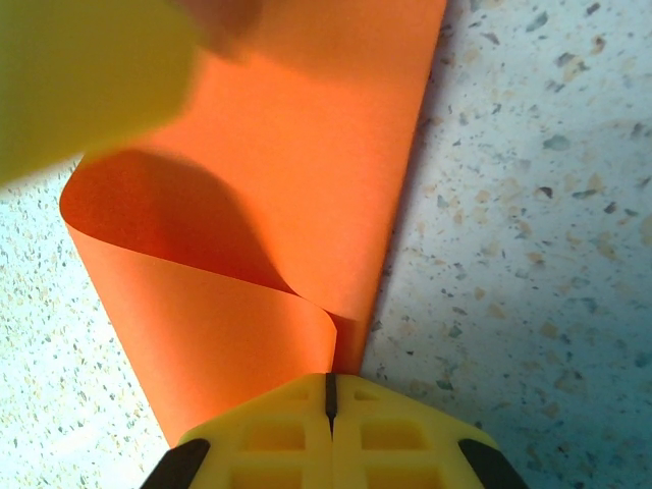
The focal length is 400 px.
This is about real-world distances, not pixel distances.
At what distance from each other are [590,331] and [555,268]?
1.2cm

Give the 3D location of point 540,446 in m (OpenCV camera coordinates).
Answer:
(0.040, 0.037, 0.074)

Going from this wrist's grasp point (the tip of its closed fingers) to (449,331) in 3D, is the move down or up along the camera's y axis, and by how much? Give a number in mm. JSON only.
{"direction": "up", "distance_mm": 18}

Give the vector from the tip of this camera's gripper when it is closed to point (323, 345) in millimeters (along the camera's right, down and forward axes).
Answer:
(-2, -11, 3)

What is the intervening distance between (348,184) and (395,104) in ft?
0.06

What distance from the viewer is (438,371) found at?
0.08 metres

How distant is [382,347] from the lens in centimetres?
8.8

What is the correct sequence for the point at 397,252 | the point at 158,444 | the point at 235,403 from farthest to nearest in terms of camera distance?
the point at 158,444 > the point at 235,403 > the point at 397,252

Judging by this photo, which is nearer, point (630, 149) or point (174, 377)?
point (630, 149)

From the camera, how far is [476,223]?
0.247 feet

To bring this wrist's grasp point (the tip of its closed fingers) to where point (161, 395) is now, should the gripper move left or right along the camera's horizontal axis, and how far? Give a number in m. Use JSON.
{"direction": "left", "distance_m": 0.053}

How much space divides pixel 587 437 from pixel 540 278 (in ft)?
0.10

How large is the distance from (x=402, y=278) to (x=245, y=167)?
4.7 centimetres

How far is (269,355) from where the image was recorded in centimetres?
10.5

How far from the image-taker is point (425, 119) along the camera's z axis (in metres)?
0.08

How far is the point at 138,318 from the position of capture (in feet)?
0.39

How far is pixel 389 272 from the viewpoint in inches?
3.36

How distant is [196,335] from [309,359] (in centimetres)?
3.5

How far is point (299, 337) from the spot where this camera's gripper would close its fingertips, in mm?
17

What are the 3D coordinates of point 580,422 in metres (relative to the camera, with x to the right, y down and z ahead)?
(0.045, 0.031, 0.070)

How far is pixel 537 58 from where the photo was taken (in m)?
0.07

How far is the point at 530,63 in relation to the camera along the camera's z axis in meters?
0.07

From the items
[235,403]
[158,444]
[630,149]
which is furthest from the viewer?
[158,444]

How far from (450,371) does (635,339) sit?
1.25 inches

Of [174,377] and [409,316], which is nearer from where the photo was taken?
[409,316]

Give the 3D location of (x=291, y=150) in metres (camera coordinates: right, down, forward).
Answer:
(-0.008, -0.023, 0.092)
